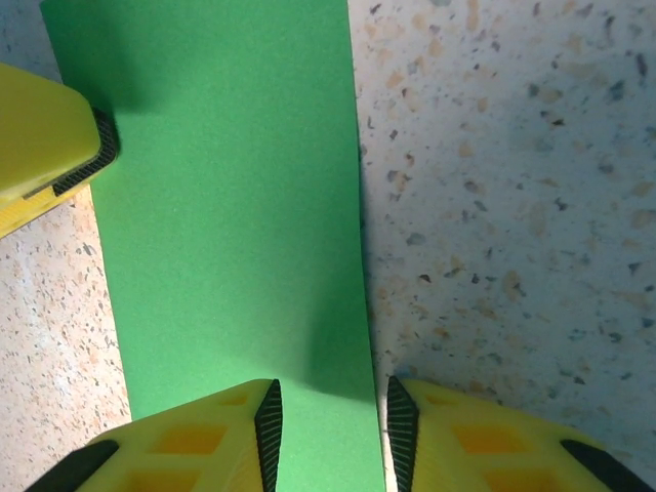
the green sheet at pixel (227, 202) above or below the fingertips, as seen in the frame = Above
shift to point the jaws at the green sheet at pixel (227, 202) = Left by 1.1 in, up by 1.5 in
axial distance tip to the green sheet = 1.2 in
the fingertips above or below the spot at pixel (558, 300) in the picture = Below
